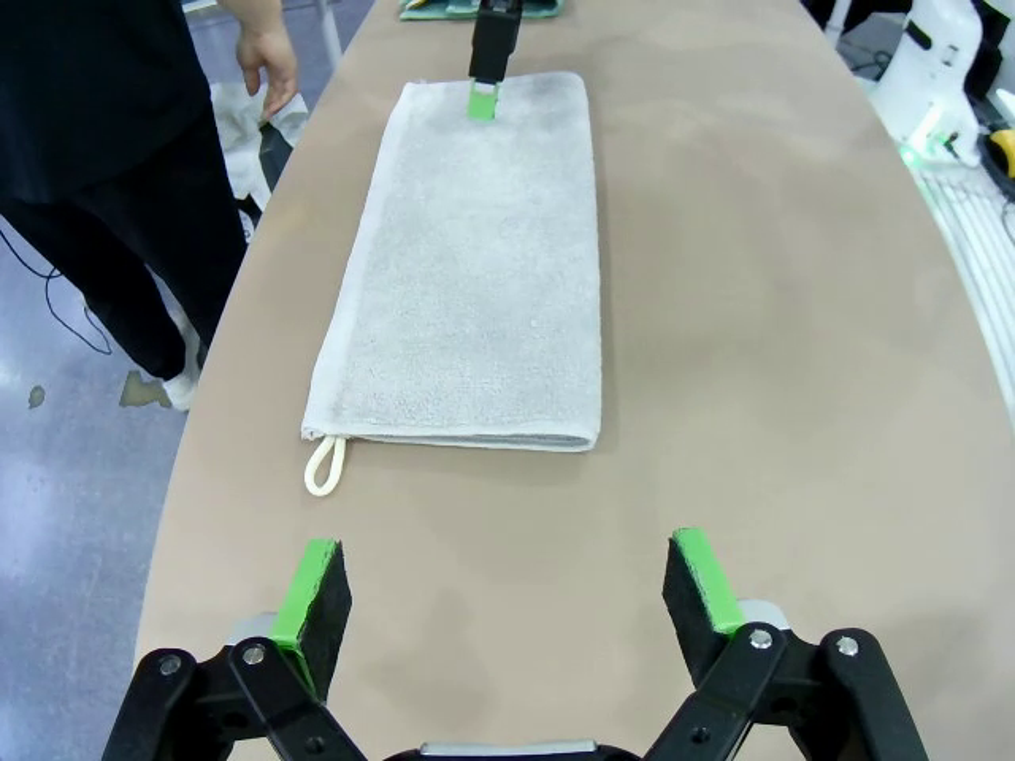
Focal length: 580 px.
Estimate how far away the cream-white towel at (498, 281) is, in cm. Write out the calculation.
True size: about 17.8 cm
Edges: (341, 287), (599, 278)
Size in the image = sqrt((599 - 341)^2 + (287 - 278)^2) = 258 px
Depth = focal length * true size / size in the image = 580 * 17.8 / 258 = 40.0 cm
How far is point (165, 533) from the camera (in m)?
0.31
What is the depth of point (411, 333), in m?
0.37
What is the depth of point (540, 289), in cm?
38.0
